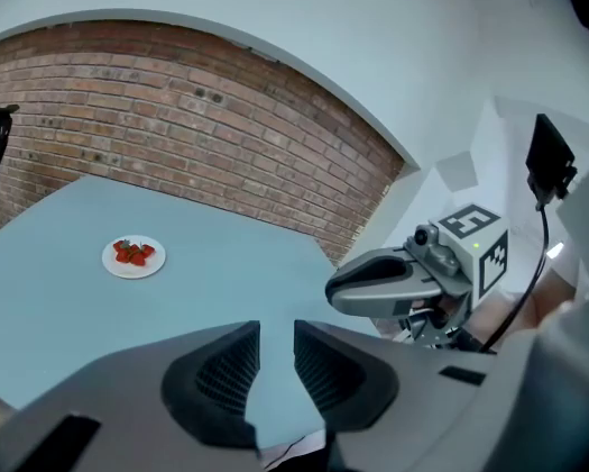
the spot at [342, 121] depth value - 70.2 centimeters
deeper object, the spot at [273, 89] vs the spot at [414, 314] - the spot at [273, 89]
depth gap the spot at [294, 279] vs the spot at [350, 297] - 41.6 centimeters
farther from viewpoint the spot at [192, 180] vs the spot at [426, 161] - the spot at [426, 161]
